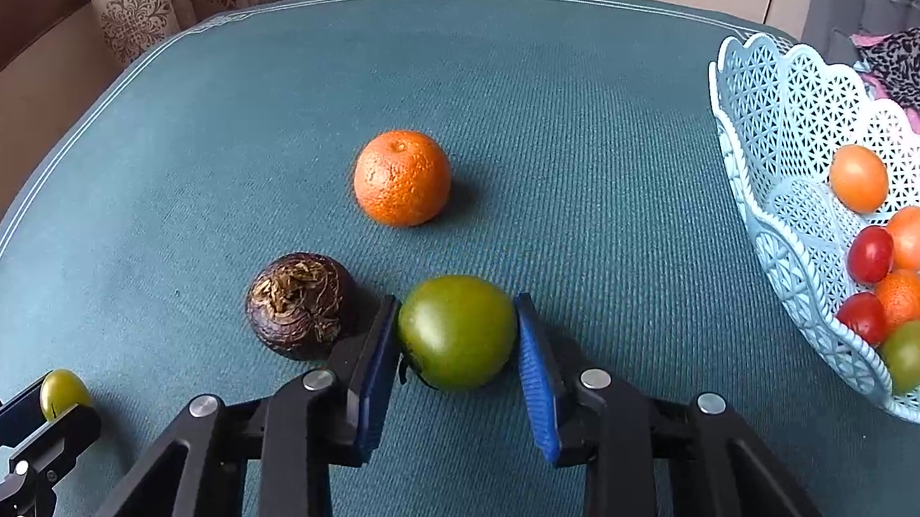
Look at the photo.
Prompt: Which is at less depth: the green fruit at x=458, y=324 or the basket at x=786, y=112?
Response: The green fruit.

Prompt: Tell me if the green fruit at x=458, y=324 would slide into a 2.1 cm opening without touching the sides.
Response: No.

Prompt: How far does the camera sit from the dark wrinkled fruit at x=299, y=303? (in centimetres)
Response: 11.8 cm.

